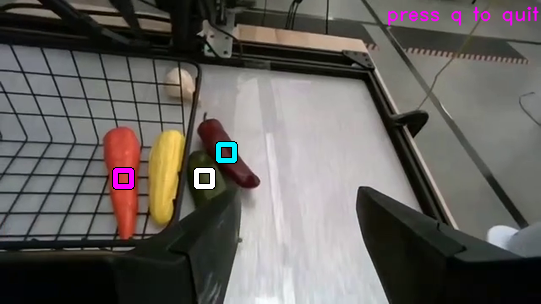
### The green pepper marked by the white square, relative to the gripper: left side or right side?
Left.

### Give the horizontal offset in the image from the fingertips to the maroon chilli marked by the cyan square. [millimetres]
67 mm left.

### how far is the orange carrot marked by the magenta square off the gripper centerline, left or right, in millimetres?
181 mm left.

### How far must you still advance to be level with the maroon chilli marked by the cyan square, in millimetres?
About 243 mm.

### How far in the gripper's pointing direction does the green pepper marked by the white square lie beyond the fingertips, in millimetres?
About 208 mm.

